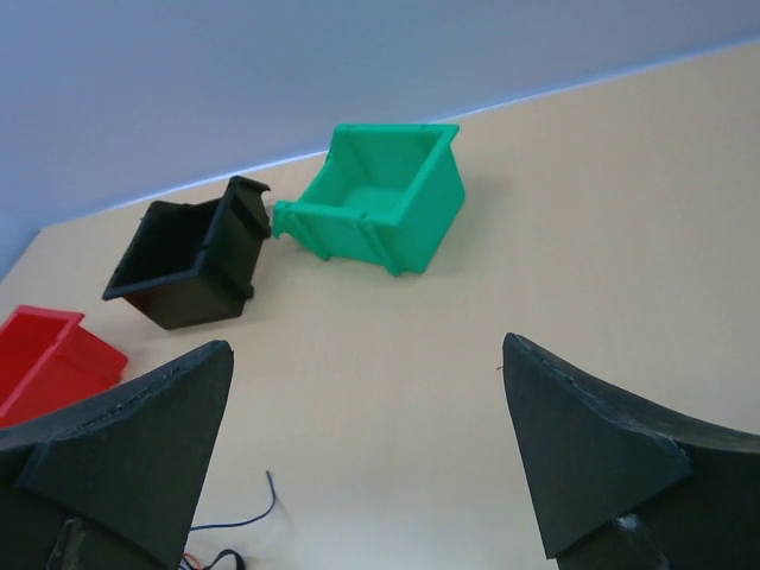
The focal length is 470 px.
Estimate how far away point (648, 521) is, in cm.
6.8
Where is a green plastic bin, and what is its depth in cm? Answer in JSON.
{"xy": [416, 192], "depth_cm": 37.1}
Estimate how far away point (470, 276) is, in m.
0.400
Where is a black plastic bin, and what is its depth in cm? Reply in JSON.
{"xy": [185, 234], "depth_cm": 56.7}
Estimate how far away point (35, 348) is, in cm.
50.4
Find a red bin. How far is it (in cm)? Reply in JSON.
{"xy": [56, 365], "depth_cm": 42.9}
